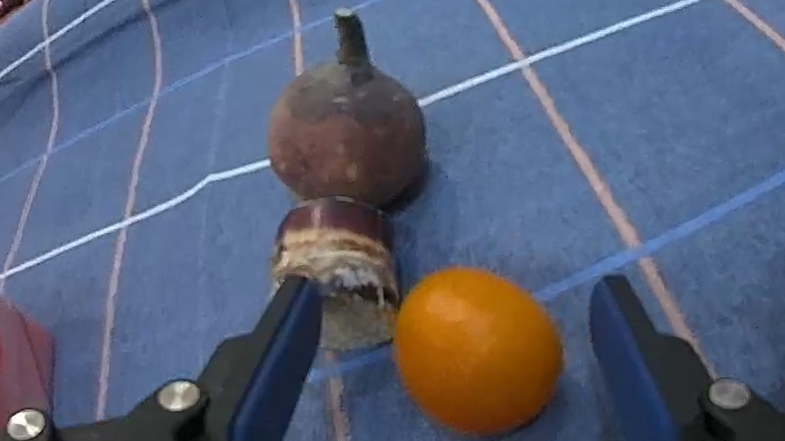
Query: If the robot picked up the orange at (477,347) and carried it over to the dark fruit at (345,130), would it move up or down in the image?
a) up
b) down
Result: a
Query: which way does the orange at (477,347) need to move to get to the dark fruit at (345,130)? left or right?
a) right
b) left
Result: b
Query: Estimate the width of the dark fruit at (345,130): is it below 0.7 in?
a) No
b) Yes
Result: a
